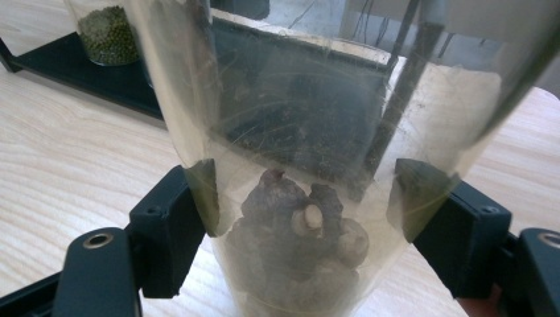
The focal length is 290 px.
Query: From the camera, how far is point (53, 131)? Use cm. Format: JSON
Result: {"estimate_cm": 25.4}
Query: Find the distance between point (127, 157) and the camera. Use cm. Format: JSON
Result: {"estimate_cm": 23.9}
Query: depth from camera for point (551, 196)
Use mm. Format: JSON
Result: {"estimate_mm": 243}
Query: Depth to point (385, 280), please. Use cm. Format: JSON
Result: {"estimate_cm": 18.4}
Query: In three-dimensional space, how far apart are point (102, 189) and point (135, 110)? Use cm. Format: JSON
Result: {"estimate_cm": 9.5}
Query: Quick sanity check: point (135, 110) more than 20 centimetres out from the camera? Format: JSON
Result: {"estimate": true}
